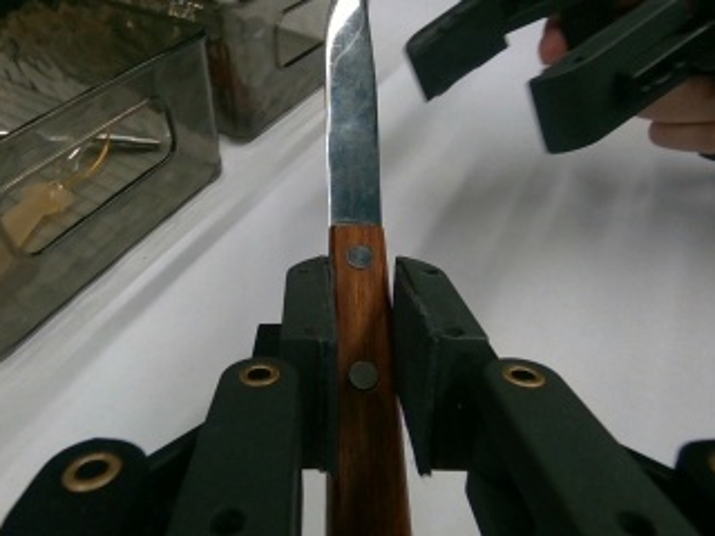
Q: Say how far the riveted handle seen at (360, 369) is from the point at (488, 197). (Unit: cm)
A: 20.3 cm.
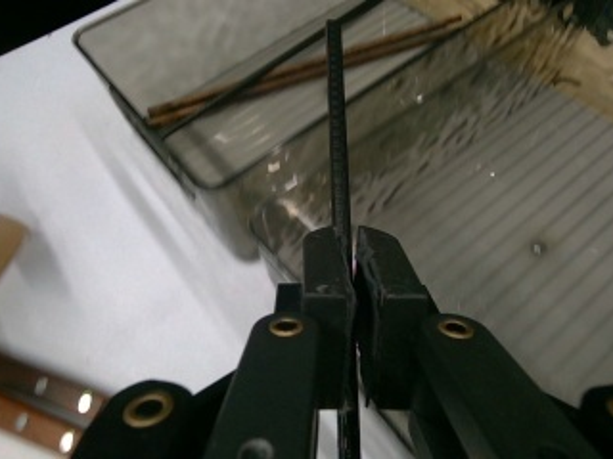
Q: Say how far the point at (481, 75) is from the point at (89, 37). (Unit: cm)
A: 22.6 cm.
